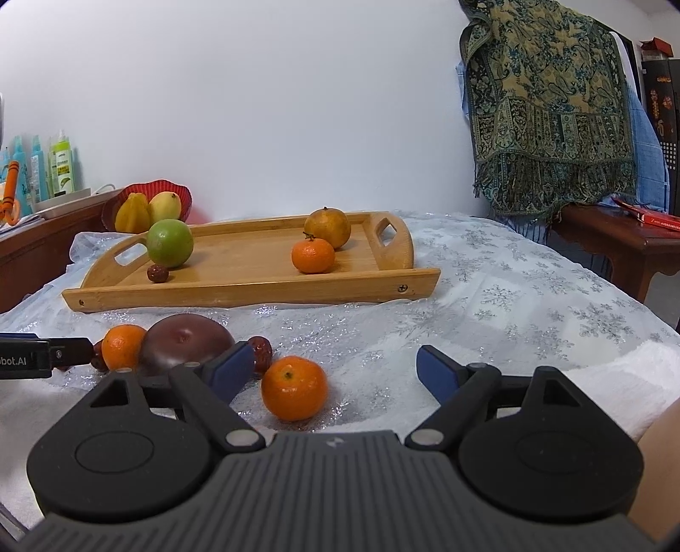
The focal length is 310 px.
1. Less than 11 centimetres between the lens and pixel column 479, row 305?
No
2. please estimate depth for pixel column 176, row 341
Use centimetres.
16.2 centimetres
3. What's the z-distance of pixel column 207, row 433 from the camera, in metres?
0.060 metres
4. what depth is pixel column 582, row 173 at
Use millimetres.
616 millimetres
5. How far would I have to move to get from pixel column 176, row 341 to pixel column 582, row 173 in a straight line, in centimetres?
91.5 centimetres
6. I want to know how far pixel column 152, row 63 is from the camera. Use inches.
24.5 inches
